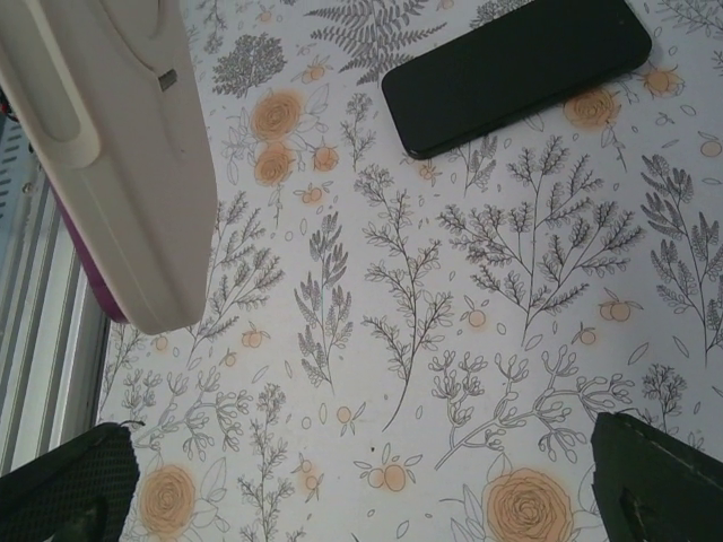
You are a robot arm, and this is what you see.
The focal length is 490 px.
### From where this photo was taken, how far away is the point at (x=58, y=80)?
That's 6.6 centimetres.

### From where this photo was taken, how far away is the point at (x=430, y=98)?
That's 30.4 centimetres.

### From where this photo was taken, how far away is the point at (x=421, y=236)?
That's 28.5 centimetres.

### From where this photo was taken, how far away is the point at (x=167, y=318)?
That's 9.1 centimetres.

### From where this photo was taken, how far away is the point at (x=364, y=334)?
That's 27.8 centimetres.

